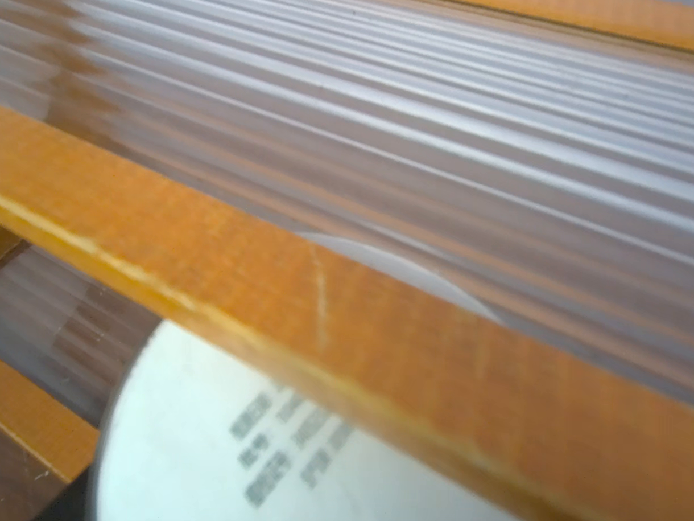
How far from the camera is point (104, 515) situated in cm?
5.9

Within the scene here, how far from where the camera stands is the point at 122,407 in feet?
0.22

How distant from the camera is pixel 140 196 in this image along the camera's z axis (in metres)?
0.07

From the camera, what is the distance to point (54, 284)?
231mm

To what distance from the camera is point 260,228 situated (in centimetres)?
7.3

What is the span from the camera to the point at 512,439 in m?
0.06

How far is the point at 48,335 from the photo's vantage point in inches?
8.40

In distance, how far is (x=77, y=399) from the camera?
7.72 inches

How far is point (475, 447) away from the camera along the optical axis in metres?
0.06
